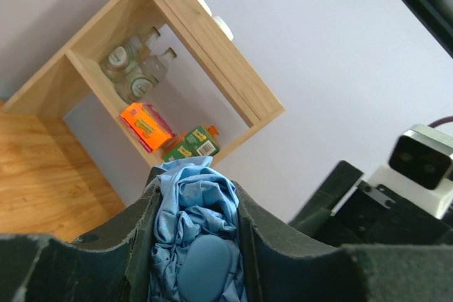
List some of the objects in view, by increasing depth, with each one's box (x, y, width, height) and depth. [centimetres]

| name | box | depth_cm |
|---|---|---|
| orange box | [120, 103, 56, 49] | 56.6 |
| green box | [184, 125, 36, 31] | 58.5 |
| green box | [163, 140, 32, 22] | 59.8 |
| clear glass bottle | [115, 48, 62, 56] | 64.3 |
| wooden shelf | [3, 0, 281, 166] | 65.1 |
| clear glass bottle | [99, 27, 61, 56] | 66.1 |

